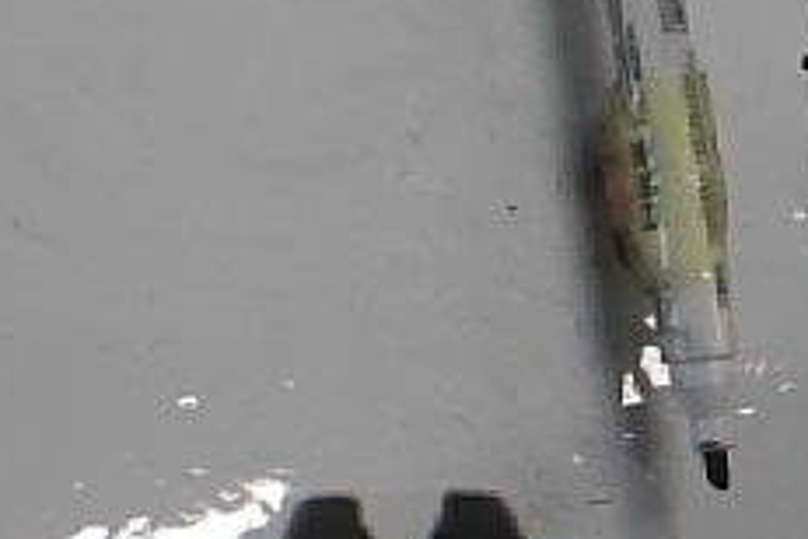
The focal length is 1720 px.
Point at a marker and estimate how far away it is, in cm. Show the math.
Pixel: (666, 173)
Edges: (605, 176), (719, 158)
Size in pixels = √((719 − 605)² + (176 − 158)²) = 115 px
Real size ≈ 2.2 cm
Distance = focal length × real size / size in pixels = 1720 × 2.2 / 115 = 32.9 cm
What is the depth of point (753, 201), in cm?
35.9
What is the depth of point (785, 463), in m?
0.350
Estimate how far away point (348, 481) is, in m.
0.307
